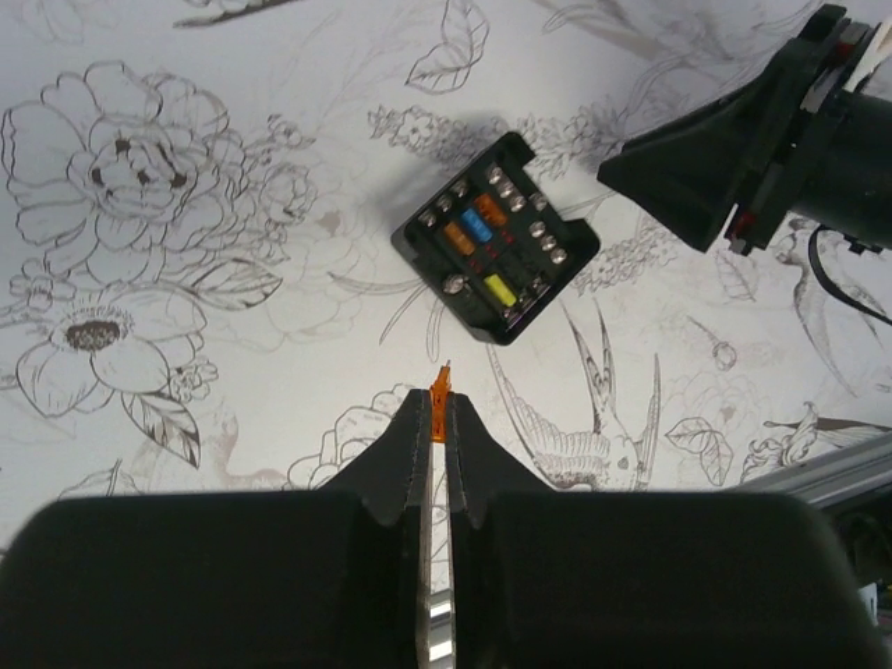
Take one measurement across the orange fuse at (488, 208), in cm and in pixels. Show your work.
Actual span ≈ 1.9 cm
Edge pixels: (479, 197), (502, 225)
Span in the image = √((502 - 479)² + (225 - 197)²) = 36 px
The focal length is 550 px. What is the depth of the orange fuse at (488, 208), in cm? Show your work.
Depth = focal length · actual span / span in the image = 550 · 1.9 / 36 = 29.0 cm
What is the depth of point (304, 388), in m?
0.30
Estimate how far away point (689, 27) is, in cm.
36.6
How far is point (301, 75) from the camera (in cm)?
28.8
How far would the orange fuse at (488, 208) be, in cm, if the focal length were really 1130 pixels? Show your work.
Depth = focal length · actual span / span in the image = 1130 · 1.9 / 36 = 59.6 cm
